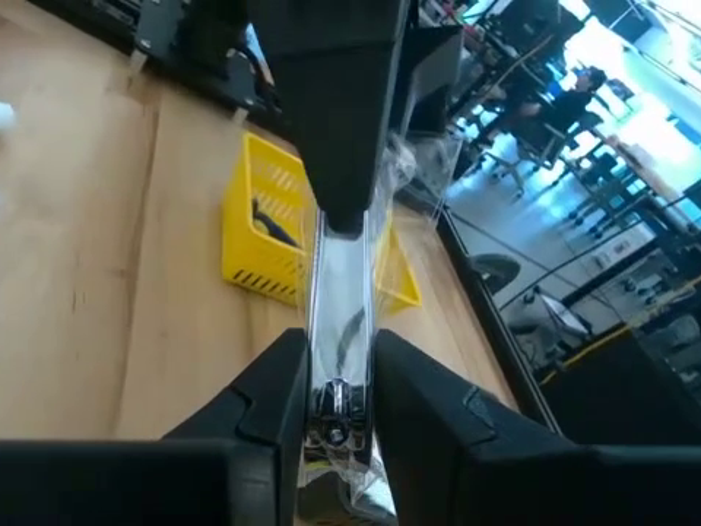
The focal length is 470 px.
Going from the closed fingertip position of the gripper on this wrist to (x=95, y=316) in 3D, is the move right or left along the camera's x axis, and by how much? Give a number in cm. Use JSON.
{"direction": "left", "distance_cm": 13.3}

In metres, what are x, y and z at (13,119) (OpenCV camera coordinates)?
(-0.215, -0.092, 0.282)

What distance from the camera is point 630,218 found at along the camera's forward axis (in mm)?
3472

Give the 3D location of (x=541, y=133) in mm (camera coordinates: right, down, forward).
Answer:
(1703, -1166, 4473)

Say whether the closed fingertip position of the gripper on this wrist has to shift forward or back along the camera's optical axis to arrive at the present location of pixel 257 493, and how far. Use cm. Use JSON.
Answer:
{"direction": "back", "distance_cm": 5.9}

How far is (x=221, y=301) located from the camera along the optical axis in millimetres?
305

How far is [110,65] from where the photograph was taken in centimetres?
39.4

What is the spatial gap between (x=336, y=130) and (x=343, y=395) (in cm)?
5.8

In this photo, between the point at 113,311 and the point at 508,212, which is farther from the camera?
the point at 508,212

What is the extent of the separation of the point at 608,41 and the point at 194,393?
5074mm

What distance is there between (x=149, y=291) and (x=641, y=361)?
95.65 inches

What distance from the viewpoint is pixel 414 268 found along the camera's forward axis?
1.759 ft

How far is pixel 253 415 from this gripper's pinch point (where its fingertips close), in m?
0.047

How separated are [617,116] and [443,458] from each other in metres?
4.853

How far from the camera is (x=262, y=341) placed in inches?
12.10

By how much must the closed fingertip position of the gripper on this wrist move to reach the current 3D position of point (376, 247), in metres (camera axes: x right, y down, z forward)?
(0.007, -0.023, 0.003)

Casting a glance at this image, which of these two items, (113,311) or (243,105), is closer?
(113,311)

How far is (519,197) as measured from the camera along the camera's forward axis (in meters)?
4.392

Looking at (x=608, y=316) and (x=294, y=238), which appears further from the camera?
(x=608, y=316)

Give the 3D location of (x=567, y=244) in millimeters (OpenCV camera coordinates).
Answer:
(1721, -145, 3985)

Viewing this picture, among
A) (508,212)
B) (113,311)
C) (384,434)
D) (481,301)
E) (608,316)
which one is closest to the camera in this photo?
(384,434)

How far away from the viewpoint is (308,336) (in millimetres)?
102

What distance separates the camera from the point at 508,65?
4.400 metres

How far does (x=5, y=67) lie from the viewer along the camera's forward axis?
0.996 feet

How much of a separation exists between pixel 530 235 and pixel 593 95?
53.71 inches

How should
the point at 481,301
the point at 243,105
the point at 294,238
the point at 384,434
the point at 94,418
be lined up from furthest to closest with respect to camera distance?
the point at 481,301
the point at 243,105
the point at 294,238
the point at 94,418
the point at 384,434
